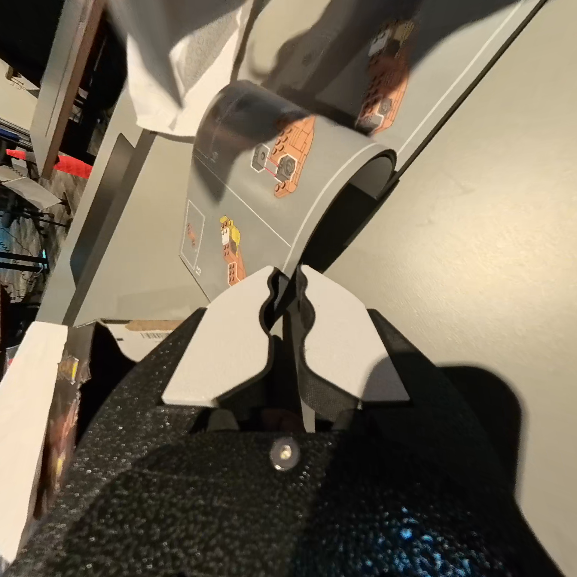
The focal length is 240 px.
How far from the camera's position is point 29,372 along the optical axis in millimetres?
194

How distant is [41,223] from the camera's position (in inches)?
166.80

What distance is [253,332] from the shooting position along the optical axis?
83 millimetres

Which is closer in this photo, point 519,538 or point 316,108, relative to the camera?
point 519,538

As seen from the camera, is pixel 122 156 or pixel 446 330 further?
pixel 122 156

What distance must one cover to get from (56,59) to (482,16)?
2.02m

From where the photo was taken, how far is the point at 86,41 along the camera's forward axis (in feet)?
3.32

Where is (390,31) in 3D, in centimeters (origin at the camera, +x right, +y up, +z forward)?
(5.9, 14.9, 14.0)

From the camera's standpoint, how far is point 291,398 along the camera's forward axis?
0.15 m

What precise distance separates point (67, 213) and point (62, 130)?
9.948 feet

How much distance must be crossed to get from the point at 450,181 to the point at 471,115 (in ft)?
0.11

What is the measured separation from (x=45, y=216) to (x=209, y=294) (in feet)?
17.97

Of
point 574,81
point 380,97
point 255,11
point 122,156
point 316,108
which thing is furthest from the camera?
point 122,156

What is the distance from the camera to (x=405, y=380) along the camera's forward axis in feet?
0.22

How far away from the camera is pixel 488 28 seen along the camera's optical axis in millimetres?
113

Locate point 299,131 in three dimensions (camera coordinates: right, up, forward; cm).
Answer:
(0.6, 8.2, 12.7)

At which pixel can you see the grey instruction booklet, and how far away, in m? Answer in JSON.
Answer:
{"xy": [249, 218], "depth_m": 0.149}

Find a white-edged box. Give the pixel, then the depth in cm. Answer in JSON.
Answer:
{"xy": [28, 406], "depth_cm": 17.6}

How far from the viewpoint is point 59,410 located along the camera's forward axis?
0.17 m
